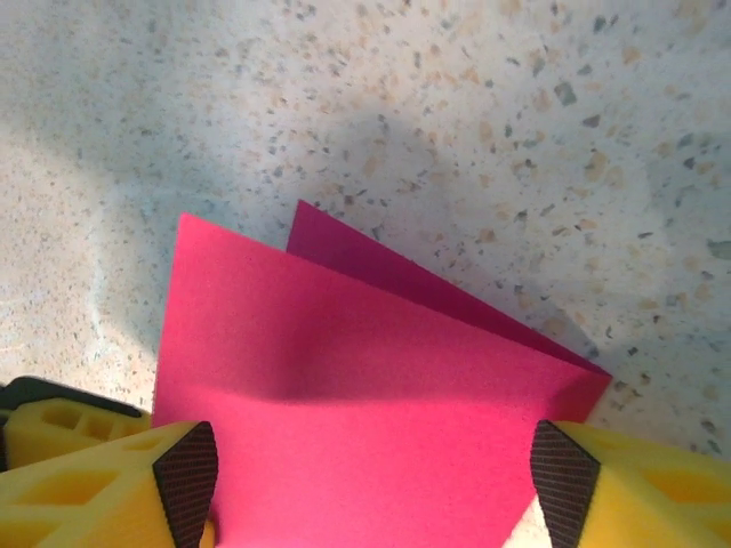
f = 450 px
The straight-line distance between the surface at (x=436, y=252) and the surface at (x=644, y=321) is 4.6 cm.
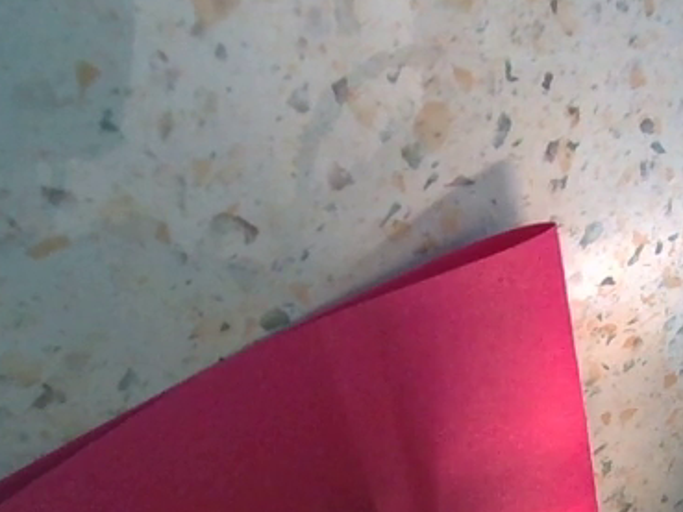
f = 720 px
The straight-line distance between the surface at (x=395, y=226) and the surface at (x=535, y=26) is 2.6 cm.
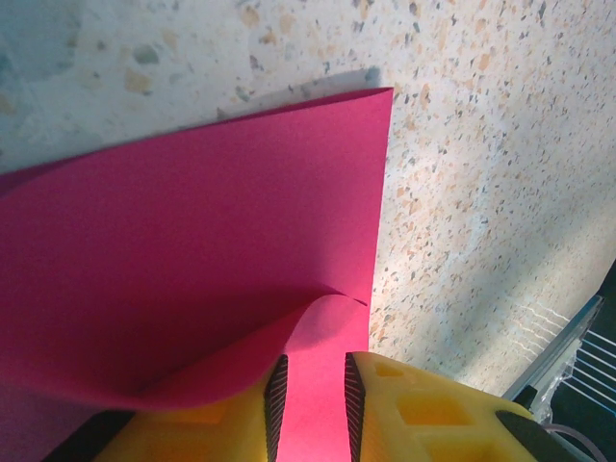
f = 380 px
The straight-line distance between the surface at (x=279, y=292) and the surface at (x=435, y=397) is 3.6 cm.
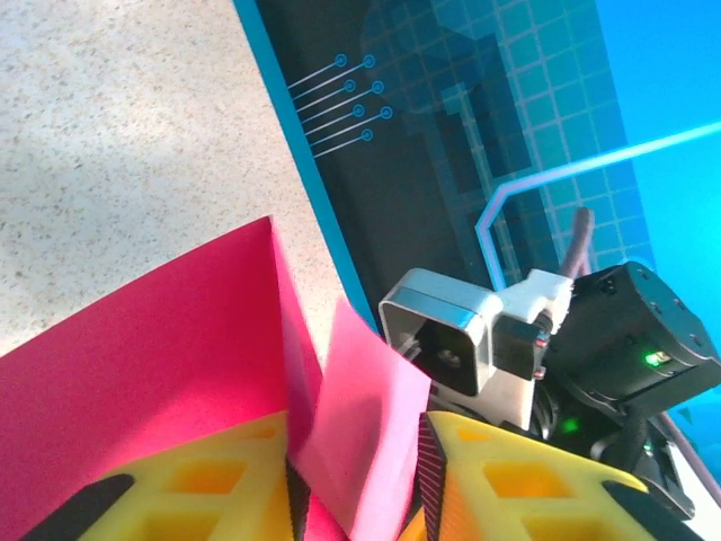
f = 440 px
The straight-line distance between the surface at (x=701, y=178) and the surface at (x=553, y=196) is 16.0 cm.
